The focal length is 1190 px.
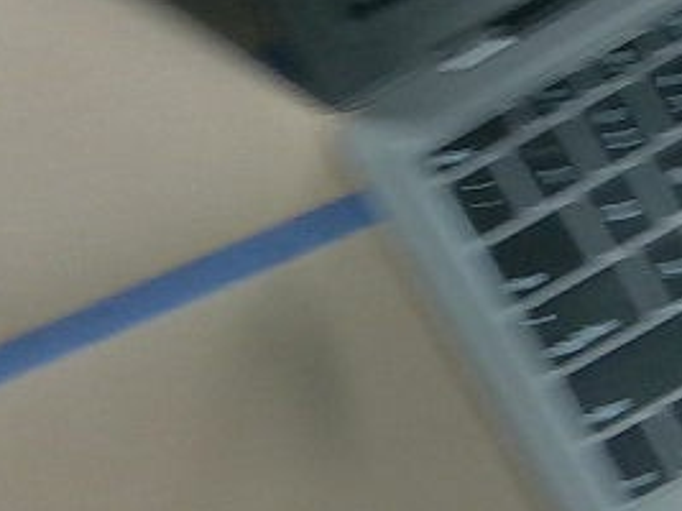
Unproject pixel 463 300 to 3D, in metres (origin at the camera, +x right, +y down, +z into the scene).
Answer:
(0.030, 0.011, 0.290)

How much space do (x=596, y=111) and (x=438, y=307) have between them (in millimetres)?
62

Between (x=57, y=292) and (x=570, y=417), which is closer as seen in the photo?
(x=570, y=417)

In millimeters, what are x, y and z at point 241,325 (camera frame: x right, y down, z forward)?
(-24, 17, 306)

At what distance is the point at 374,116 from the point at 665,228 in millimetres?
77

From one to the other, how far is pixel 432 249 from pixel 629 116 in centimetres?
5.8

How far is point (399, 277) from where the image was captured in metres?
0.296

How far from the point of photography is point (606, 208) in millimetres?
281

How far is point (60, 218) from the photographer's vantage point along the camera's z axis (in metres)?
0.317

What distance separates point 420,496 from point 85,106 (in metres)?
0.131

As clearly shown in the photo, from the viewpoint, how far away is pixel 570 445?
285mm

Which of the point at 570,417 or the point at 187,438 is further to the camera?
the point at 187,438

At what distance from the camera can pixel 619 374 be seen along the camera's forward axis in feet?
0.925

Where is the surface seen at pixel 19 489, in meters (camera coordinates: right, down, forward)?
(-0.080, 0.058, 0.317)

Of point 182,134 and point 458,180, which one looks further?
point 182,134

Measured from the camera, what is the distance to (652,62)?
27.9 cm

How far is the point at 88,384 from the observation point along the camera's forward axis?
1.031 feet

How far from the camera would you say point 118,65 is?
0.314 meters

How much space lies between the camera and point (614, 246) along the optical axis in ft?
0.923

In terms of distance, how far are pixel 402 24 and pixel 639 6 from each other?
0.058 meters

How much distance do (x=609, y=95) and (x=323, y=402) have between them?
0.341ft
